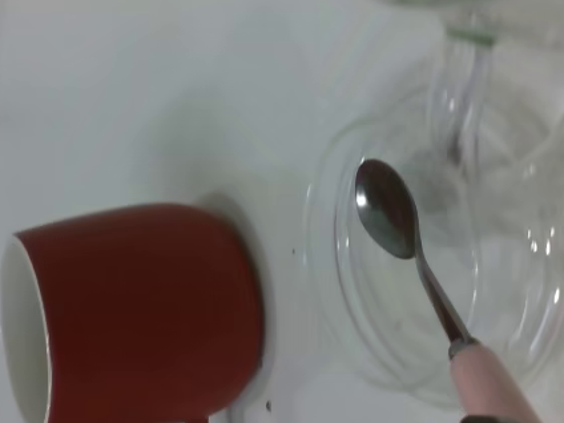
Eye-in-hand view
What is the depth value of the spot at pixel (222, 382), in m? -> I'd say 0.311 m.
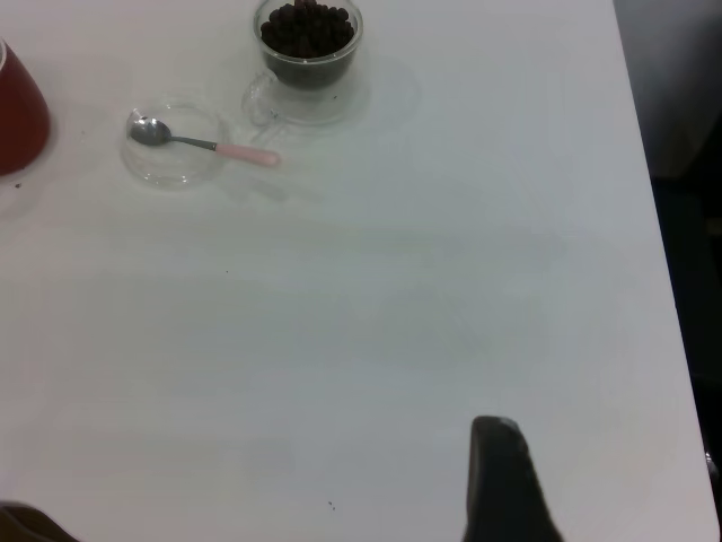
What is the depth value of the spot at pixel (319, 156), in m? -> I'd say 0.575 m.
